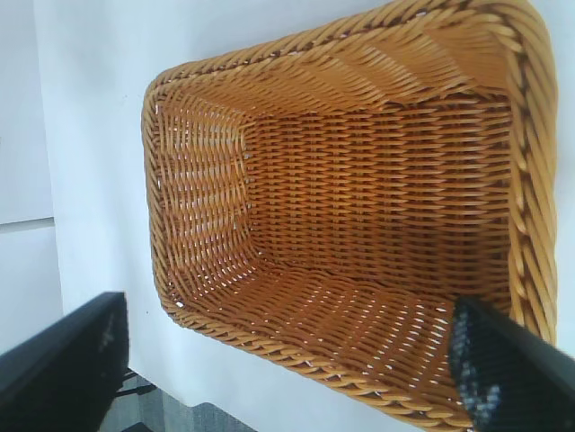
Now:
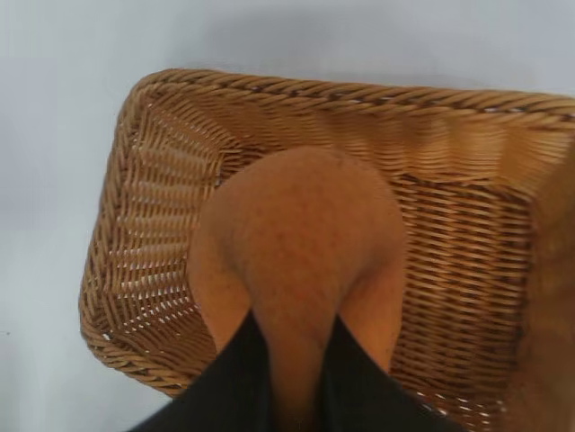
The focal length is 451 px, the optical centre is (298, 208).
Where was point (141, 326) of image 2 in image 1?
[206, 291]
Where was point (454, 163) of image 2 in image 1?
[420, 79]
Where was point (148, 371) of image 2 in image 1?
[206, 325]
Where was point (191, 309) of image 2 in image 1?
[250, 270]
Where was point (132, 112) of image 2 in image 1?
[148, 118]
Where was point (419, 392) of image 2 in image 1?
[440, 309]
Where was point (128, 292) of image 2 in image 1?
[192, 266]
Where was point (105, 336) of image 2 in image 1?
[178, 304]
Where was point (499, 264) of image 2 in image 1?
[491, 169]
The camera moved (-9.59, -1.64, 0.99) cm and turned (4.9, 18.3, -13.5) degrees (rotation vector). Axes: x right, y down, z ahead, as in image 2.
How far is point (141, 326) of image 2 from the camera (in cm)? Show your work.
Match in image 1: (206, 291)
Lens distortion: small
Without the rotation = (206, 291) rotated by (-4.9, -18.3, 13.5) degrees = (11, 299)
Disparity in x = 11 - 141 = -130 px
Pixels from centre = 11 - 298 = -287 px
Depth = (focal length × move right - pixels from centre × move ahead) / disparity = (451 × (-9.59) - (-287) × 0.99) / (-130) = (-4325.09 - (-284.13)) / (-130) = -4040.96 / (-130) = 31.1 cm
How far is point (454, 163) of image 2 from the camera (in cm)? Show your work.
Match in image 1: (420, 79)
Lens distortion: small
Without the rotation = (420, 79) rotated by (-4.9, -18.3, 13.5) degrees = (294, 138)
Disparity in x = 294 - 454 = -160 px
Pixels from centre = 294 - 298 = -4 px
Depth = (focal length × move right - pixels from centre × move ahead) / disparity = (451 × (-9.59) - (-4) × 0.99) / (-160) = (-4325.09 - (-3.96)) / (-160) = -4321.13 / (-160) = 27.0 cm
